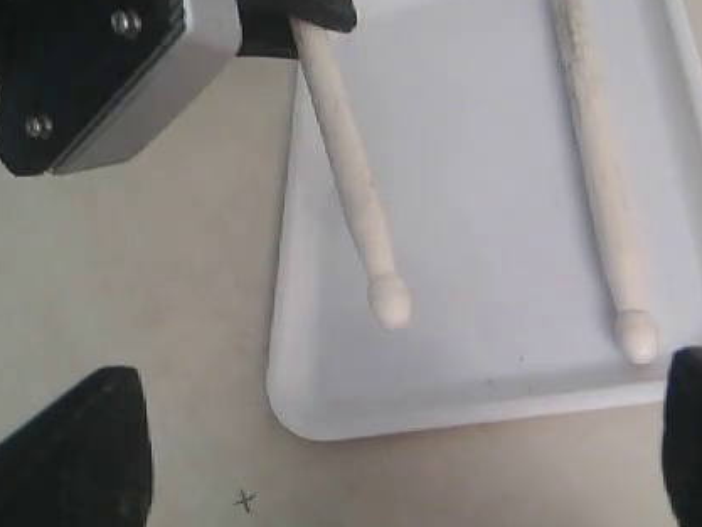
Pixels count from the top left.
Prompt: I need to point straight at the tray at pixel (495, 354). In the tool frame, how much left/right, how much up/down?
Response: Go 42 mm to the right and 105 mm down.

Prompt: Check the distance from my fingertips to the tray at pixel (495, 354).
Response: Close to 217 mm.

